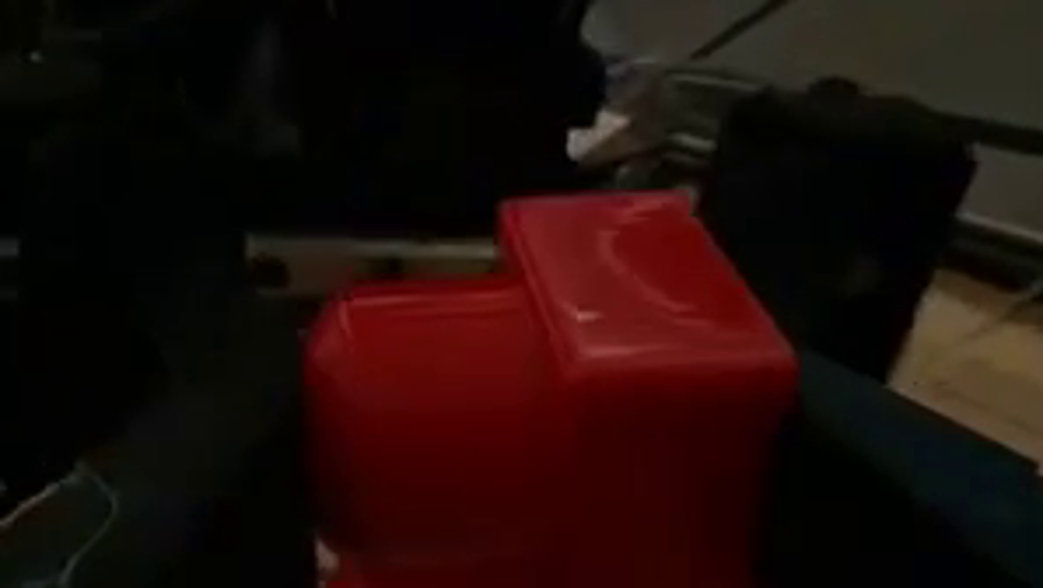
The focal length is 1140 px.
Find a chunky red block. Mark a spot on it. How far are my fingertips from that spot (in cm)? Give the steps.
Where the fingertips would meet: pixel (530, 373), depth ≈ 10.9 cm
Chunky red block: pixel (544, 400), depth ≈ 9.2 cm
Ahead = object depth − fingertip depth = 9.2 − 10.9 = -1.7 cm
Right of the fingertips ≈ -0.1 cm
Down from the fingertips ≈ -0.1 cm
Straight-line distance = √(ahead² + right² + down²) = √((-1.7)² + (-0.1)² + (-0.1)²) = 1.7 cm
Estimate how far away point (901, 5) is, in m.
2.90
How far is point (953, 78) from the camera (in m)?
2.46
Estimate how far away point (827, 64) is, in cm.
283.9
